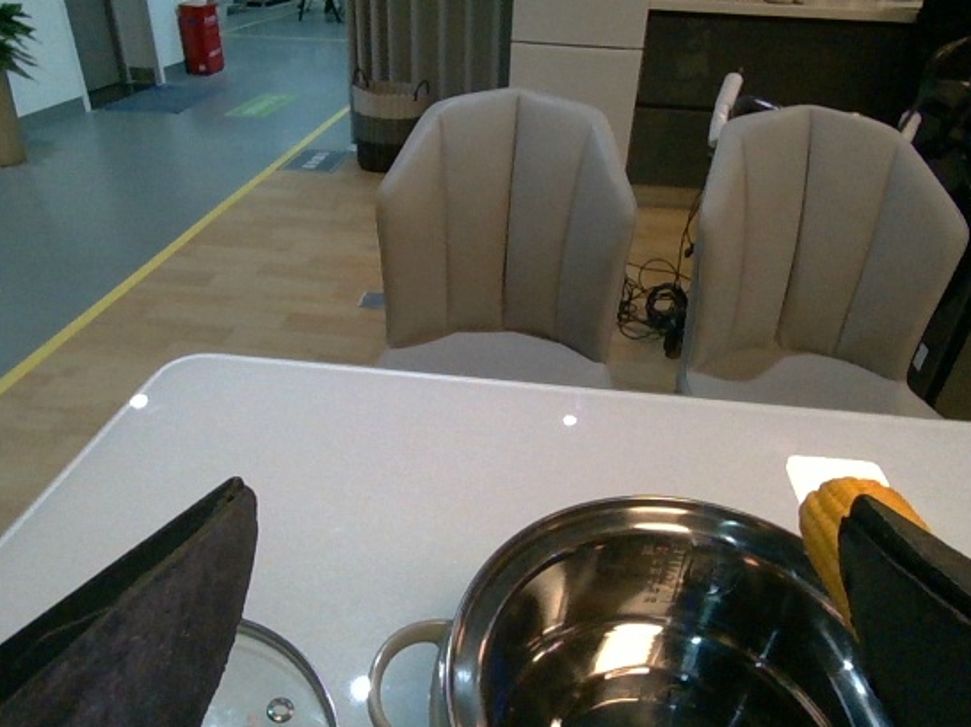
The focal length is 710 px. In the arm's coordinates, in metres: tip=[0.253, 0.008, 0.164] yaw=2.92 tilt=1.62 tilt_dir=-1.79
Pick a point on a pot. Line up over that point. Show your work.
Pot: at (642, 635)
Going straight down, the gripper lands: below the picture
Gap right in the picture ≈ 0.094 m
Gap up in the picture ≈ 0.213 m
Picture right, in the arm's axes = (cos(yaw), sin(yaw)) = (cos(2.92), sin(2.92)) = (-0.976, 0.220)
Picture up, in the arm's axes = (-sin(yaw), cos(yaw)) = (-0.220, -0.976)
Move = gap right × picture right + gap up × picture up = 0.094 × (-0.976, 0.220) + 0.213 × (-0.220, -0.976) = (-0.139, -0.187) m
New position = tip + move = (0.253, 0.008) + (-0.139, -0.187) = (0.114, -0.179) m
Distance to move = √((-0.139)² + (-0.187)²) = 0.233 m
Lined up already (within 0.02 m)? 0.233 ≥ 0.02, so no
